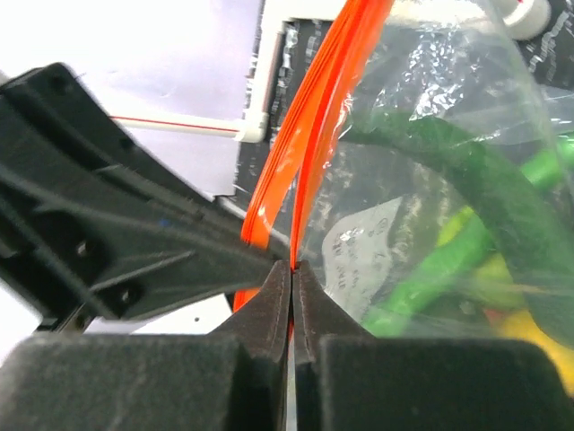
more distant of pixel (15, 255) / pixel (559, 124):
pixel (559, 124)
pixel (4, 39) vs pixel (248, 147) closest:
pixel (4, 39)
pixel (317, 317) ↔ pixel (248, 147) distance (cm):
60.8
